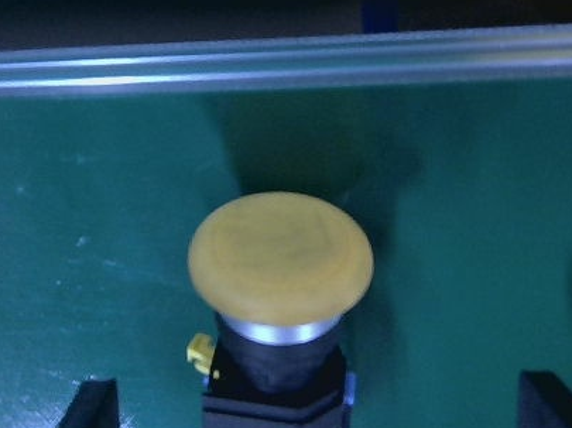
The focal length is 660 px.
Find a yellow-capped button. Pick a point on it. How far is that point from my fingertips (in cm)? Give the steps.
Where the fingertips would meet: pixel (313, 390), depth ≈ 16.0 cm
Yellow-capped button: pixel (280, 259), depth ≈ 13.3 cm
Forward = object depth − fingertip depth = 13.3 − 16.0 = -2.7 cm
Right of the fingertips ≈ -0.9 cm
Down from the fingertips ≈ -3.6 cm
Distance = √(forward² + right² + down²) = √((-2.7)² + (-0.9)² + (-3.6)²) = 4.6 cm
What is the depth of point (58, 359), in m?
0.191
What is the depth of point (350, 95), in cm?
14.0
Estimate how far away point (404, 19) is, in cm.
19.8
